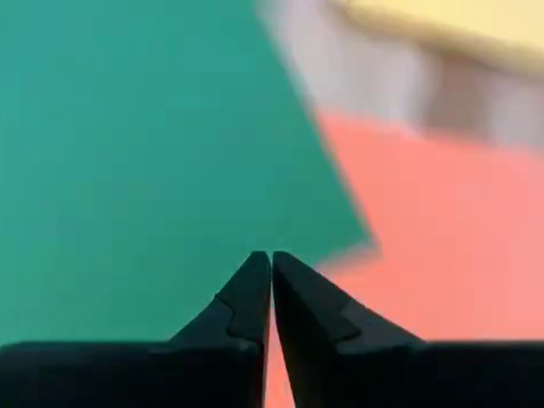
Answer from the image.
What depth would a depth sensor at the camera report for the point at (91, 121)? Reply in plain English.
About 0.140 metres from the camera.
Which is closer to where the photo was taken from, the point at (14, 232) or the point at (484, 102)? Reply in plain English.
The point at (14, 232) is closer.
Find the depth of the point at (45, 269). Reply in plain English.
The point at (45, 269) sits about 0.136 metres away.
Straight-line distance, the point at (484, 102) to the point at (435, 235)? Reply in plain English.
0.059 metres or so.
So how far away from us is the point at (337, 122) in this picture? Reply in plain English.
Approximately 0.152 metres.
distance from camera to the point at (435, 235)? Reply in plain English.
Its depth is about 0.155 metres.
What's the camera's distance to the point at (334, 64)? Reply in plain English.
Maybe 0.153 metres.
